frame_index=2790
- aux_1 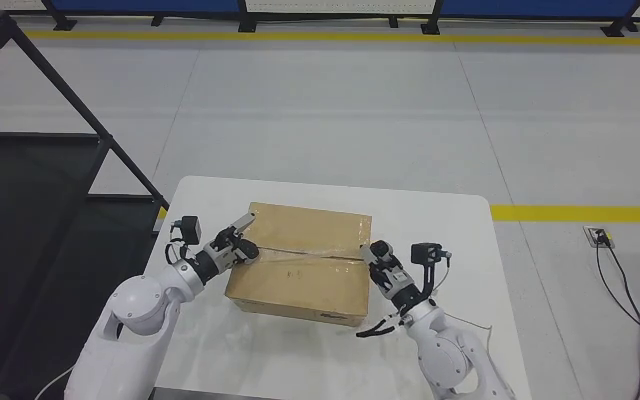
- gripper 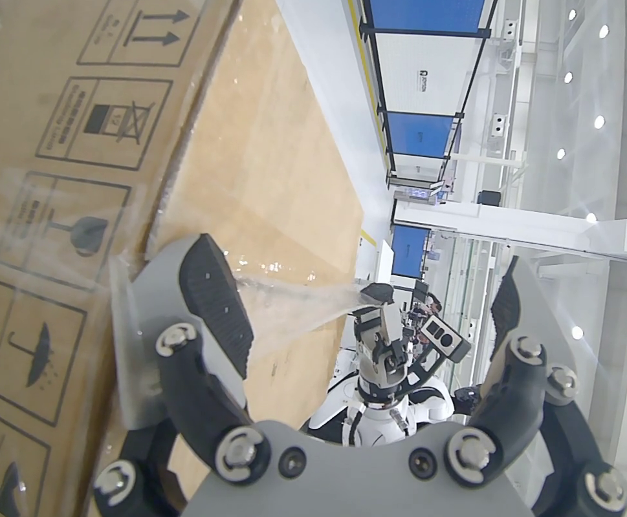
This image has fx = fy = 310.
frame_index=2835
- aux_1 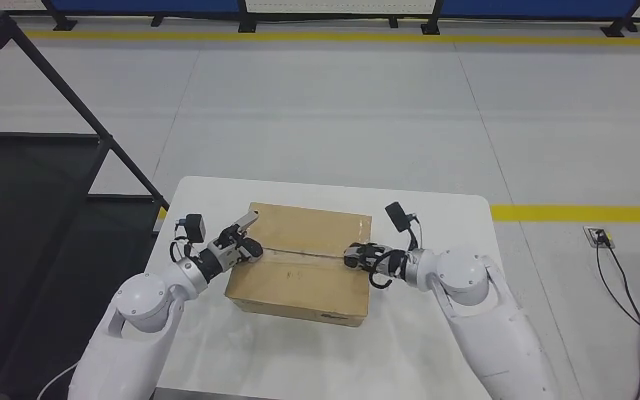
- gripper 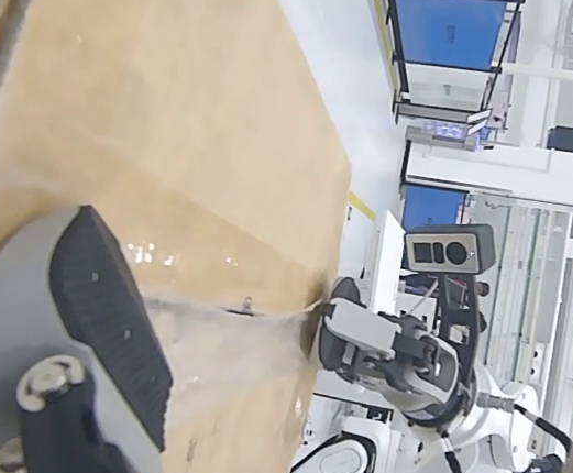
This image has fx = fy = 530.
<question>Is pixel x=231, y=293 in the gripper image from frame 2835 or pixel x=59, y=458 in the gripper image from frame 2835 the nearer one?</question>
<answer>Pixel x=59, y=458 in the gripper image from frame 2835</answer>
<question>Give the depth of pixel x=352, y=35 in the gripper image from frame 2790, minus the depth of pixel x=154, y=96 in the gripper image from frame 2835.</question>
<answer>2.41 meters</answer>
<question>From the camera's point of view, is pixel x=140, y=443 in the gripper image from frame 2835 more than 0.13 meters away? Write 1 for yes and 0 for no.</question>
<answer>0</answer>
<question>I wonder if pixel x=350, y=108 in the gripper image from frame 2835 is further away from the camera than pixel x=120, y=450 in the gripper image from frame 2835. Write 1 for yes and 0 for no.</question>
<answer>1</answer>
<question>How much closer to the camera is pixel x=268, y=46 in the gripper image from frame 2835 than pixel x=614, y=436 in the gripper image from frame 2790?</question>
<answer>3.49 meters</answer>
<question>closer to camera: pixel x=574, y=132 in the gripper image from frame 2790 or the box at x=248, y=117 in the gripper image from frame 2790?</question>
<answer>The box at x=248, y=117 in the gripper image from frame 2790</answer>
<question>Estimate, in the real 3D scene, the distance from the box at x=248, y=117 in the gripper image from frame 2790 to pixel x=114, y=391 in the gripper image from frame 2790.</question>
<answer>0.11 meters</answer>
